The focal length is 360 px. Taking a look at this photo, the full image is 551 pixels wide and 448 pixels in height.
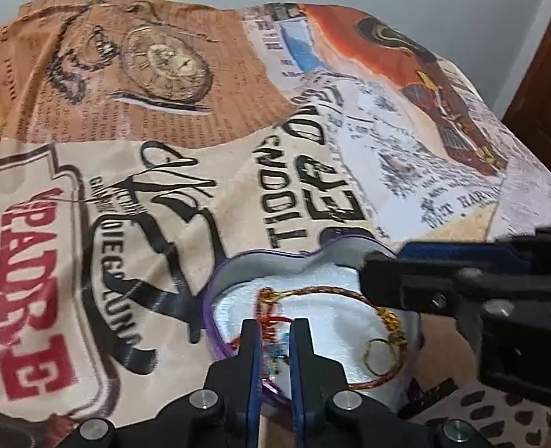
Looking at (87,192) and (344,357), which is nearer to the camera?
(344,357)

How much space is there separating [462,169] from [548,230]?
7.41 inches

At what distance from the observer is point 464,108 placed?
468 millimetres

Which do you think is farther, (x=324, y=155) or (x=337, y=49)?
(x=337, y=49)

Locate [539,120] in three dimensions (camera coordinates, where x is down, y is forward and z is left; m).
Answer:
(-0.595, 1.525, -1.457)

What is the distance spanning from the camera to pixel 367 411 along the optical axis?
71 mm

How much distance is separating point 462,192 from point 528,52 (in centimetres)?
205.0

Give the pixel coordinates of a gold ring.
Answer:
(378, 352)

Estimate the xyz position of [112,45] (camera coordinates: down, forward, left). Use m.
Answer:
(-0.208, 0.346, 0.188)

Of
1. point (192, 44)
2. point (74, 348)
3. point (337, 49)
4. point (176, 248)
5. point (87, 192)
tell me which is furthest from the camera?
point (337, 49)

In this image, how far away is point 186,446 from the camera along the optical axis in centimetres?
5.9

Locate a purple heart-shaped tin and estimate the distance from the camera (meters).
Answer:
[219,284], 0.150 meters

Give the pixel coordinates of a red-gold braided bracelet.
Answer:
(335,293)

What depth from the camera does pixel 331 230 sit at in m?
0.21

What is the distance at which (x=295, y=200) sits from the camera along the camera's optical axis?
223 millimetres

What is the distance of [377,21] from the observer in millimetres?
584

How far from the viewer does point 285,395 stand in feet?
0.42

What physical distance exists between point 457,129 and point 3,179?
0.54 m

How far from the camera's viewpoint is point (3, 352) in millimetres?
116

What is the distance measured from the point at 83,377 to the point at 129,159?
231mm
